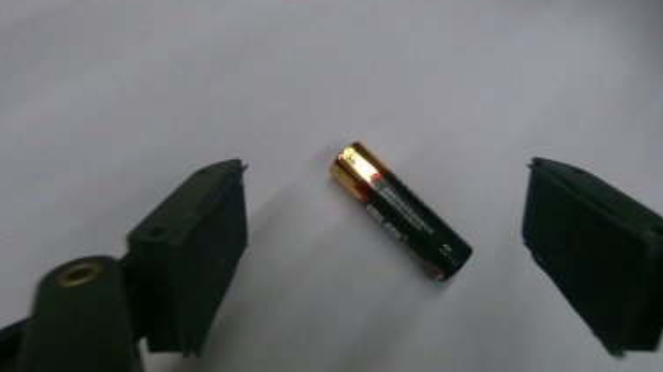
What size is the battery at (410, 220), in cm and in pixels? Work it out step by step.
True span ≈ 5.1 cm
Edge pixels: (341, 151), (459, 269)
Span in the image = √((459 - 341)² + (269 - 151)²) = 167 px
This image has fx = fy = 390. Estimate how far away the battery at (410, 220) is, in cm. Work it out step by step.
Distance = focal length · true span / span in the image = 390 · 5.1 / 167 = 11.9 cm
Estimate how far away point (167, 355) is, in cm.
8.5
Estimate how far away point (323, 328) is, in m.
0.108
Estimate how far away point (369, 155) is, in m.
0.128
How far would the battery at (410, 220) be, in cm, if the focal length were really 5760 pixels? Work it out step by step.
Distance = focal length · true span / span in the image = 5760 · 5.1 / 167 = 175.9 cm
